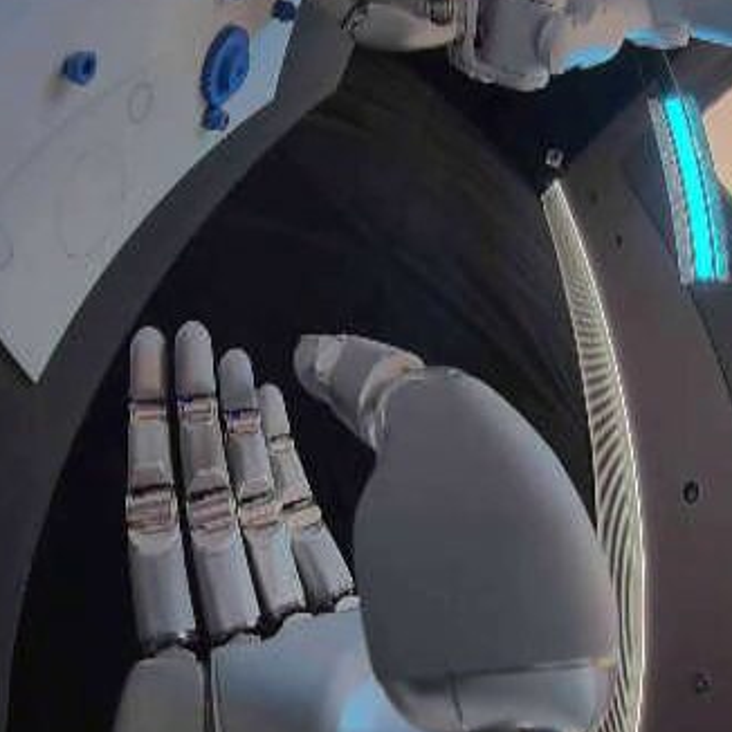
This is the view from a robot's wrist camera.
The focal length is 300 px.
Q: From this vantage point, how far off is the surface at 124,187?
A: 6.7 inches
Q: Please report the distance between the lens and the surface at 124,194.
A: 6.8 inches
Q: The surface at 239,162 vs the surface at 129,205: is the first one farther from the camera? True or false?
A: true
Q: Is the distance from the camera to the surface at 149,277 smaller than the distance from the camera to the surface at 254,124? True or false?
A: true
